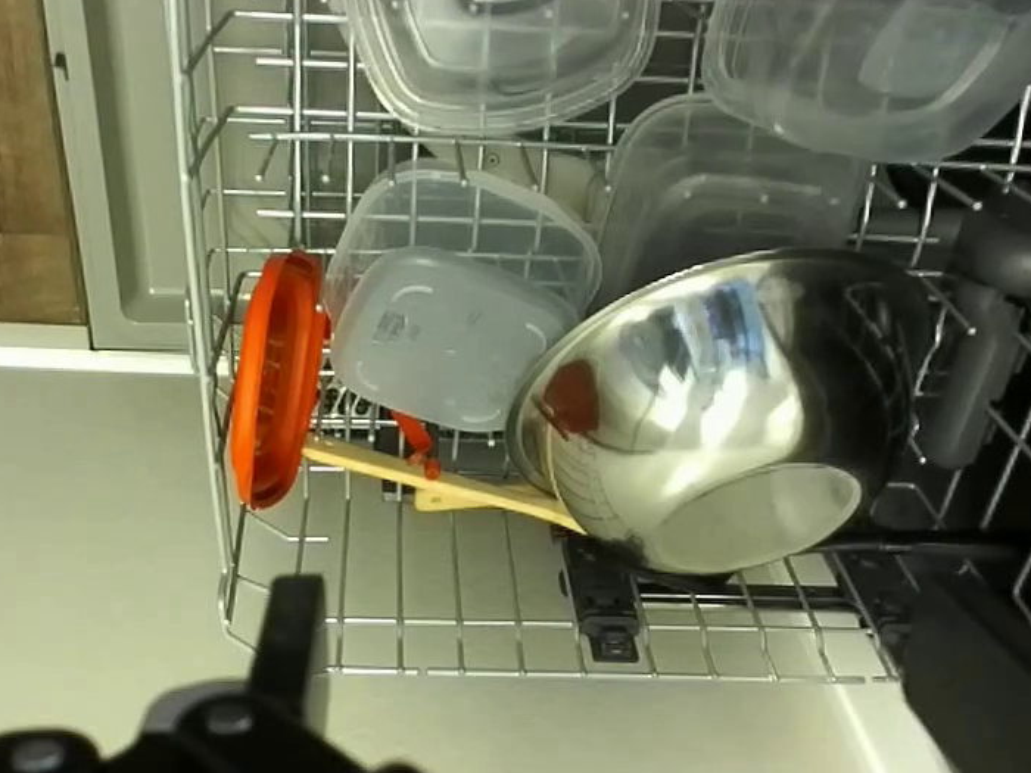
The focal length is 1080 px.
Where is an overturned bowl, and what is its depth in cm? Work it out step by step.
Position in the image: (719, 404)
Edge pixels: (531, 481), (924, 350)
Span in the image = √((924 - 531)² + (481 - 350)²) = 414 px
Actual span ≈ 25.8 cm
Depth = focal length · actual span / span in the image = 1080 · 25.8 / 414 = 67.3 cm
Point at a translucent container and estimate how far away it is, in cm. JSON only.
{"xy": [454, 358], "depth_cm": 67.5}
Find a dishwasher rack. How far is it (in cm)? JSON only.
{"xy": [192, 221], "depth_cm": 55.6}
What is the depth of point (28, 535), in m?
0.996
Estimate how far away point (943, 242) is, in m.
0.702
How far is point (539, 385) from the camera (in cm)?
68.0
